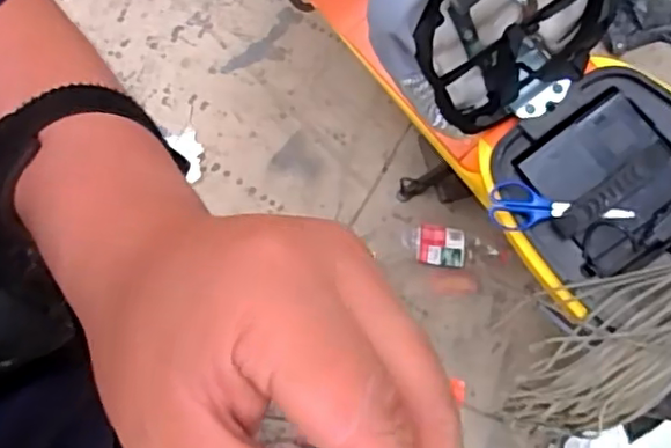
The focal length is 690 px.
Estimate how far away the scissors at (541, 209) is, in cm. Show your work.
Opposite edges: (497, 187), (634, 219)
Actual size parallel to the image plane ≈ 17.3 cm
Apparent size = √((634 - 497)² + (219 - 187)²) = 141 px
Depth = focal length · actual size / apparent size = 690 · 17.3 / 141 = 84.7 cm
